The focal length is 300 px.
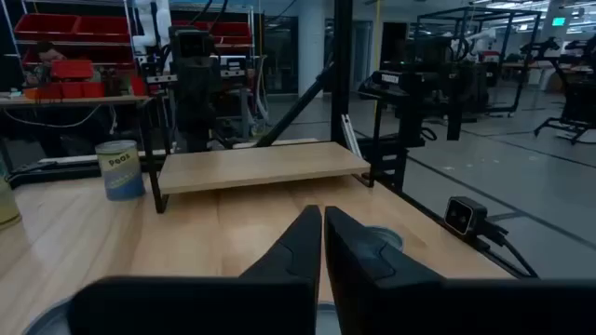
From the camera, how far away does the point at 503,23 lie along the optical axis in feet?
14.777

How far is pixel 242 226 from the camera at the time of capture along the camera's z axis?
474 millimetres

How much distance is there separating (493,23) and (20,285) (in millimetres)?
5824

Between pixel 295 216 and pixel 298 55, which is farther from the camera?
pixel 298 55

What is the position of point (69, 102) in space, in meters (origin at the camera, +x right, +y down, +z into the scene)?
(-1.952, -0.572, 2.525)

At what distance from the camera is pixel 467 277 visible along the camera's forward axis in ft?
1.189

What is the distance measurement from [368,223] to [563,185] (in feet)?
10.857

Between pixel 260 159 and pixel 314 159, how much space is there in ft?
0.375

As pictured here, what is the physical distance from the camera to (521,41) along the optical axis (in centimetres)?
449.6

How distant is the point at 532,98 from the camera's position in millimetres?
4832

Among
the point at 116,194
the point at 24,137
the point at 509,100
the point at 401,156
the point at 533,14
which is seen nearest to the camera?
the point at 116,194

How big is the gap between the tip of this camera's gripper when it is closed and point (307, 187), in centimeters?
50.6

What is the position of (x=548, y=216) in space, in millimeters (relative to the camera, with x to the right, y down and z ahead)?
(1882, 349, 2261)

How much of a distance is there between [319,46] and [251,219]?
5352 mm

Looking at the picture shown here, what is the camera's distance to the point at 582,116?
3.777 m

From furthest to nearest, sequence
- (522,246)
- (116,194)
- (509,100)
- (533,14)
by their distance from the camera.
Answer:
(509,100), (533,14), (522,246), (116,194)

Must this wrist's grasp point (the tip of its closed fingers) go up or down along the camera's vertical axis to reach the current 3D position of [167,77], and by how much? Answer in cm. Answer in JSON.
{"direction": "up", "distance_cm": 17.4}

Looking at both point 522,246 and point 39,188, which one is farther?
point 522,246

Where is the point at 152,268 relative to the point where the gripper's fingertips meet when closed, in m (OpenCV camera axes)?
(-0.196, 0.105, 0.268)

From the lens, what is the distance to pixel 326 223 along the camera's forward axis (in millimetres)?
94

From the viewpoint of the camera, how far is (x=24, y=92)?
2511mm

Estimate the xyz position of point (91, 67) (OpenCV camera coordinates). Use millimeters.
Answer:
(-1814, -897, 2600)

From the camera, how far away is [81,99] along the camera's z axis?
8.400 ft

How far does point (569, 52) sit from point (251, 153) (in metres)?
5.256

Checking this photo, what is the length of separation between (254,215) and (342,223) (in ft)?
1.413

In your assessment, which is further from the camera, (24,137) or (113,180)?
(24,137)

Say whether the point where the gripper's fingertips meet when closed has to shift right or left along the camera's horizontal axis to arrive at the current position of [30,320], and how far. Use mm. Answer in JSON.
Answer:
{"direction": "left", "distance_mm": 282}
